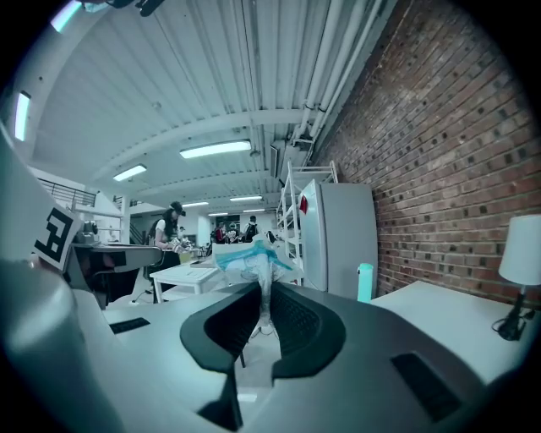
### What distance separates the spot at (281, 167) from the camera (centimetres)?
276.3 cm

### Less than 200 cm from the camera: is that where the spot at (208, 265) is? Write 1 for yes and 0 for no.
1

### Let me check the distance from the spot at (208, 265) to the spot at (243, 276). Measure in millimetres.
1372 mm

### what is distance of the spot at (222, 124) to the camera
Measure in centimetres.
153.8 cm

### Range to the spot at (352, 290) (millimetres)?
821 mm

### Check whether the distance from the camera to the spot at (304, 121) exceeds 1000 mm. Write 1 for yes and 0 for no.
1

